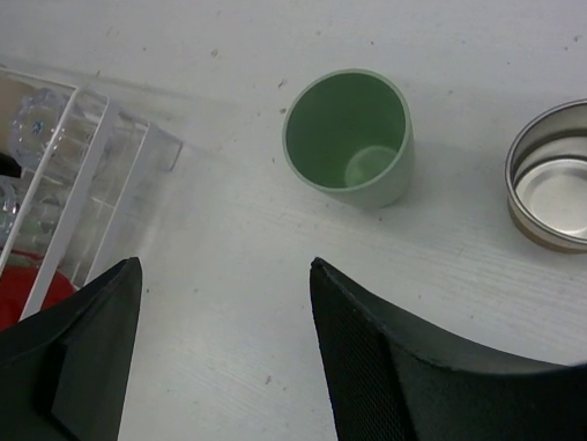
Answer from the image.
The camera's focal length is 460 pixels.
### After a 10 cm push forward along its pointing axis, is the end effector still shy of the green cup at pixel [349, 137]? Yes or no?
Yes.

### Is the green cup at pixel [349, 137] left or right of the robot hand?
Right.

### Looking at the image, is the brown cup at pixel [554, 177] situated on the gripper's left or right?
Right.

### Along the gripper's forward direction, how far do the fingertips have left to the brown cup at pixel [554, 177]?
0.126 m.

